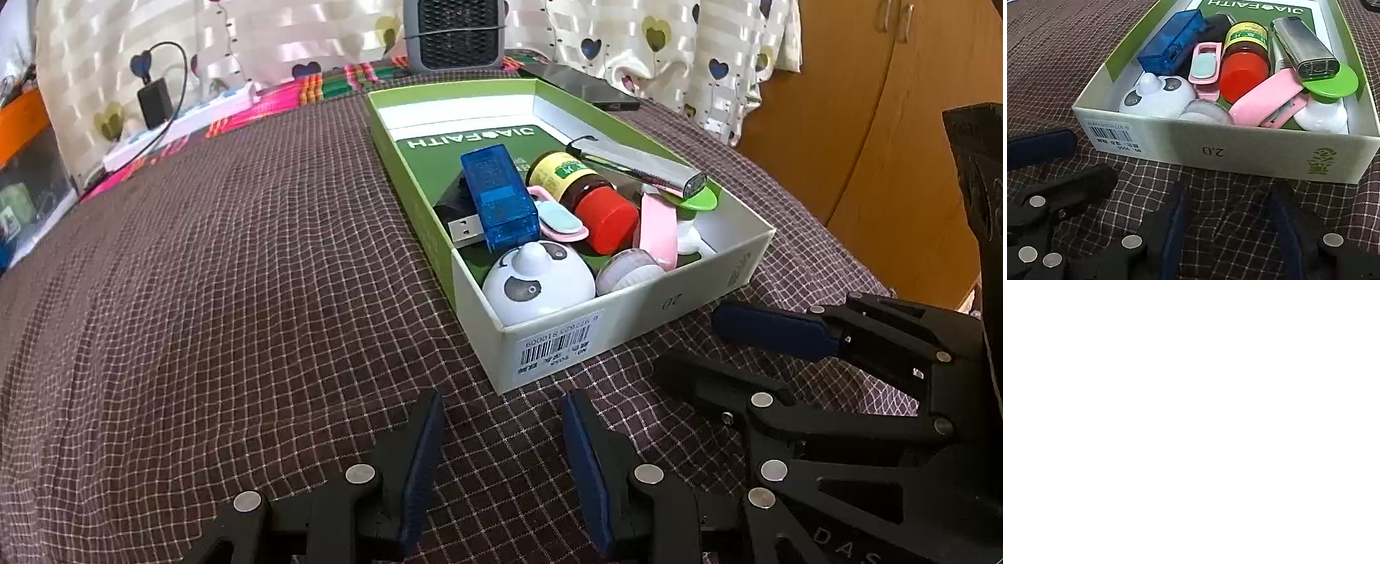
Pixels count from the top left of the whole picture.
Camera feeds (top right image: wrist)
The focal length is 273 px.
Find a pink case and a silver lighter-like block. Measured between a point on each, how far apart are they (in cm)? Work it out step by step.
Pink case: at (1269, 99), depth ≈ 13.5 cm
Silver lighter-like block: at (1304, 50), depth ≈ 13.4 cm
Difference in the image plane ≈ 3.2 cm
Depth difference = 13.5 - 13.4 = 0.1 cm
Total distance = √(difference in the image plane² + depth difference²) = √(3.2² + 0.1²) = 3.2 cm
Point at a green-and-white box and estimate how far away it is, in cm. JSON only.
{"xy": [1231, 142], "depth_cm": 11.5}
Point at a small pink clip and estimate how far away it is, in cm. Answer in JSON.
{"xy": [1207, 65], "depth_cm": 15.8}
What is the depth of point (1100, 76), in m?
0.140
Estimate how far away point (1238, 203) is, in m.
0.122
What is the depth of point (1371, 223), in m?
0.108
